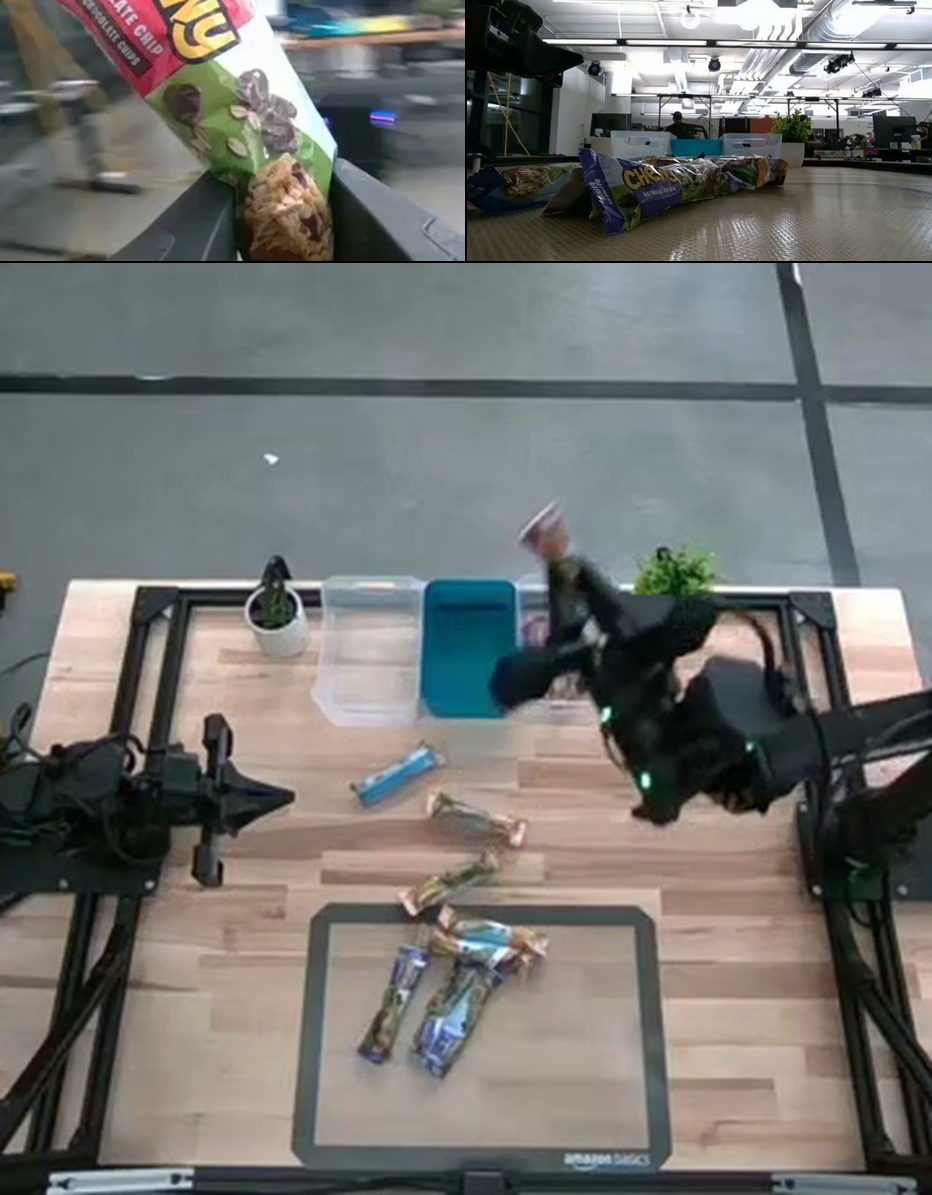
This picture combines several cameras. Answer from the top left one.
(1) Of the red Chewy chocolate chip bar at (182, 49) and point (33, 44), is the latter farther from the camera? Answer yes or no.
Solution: yes
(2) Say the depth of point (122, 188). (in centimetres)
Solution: The depth is 341.9cm.
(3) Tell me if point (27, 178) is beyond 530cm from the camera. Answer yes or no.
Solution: no
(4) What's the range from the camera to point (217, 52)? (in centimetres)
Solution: 8.6cm from the camera.
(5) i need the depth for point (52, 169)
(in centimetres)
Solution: It's 390.0cm away.
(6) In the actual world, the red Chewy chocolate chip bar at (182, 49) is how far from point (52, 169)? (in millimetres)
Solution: 4087mm or so.
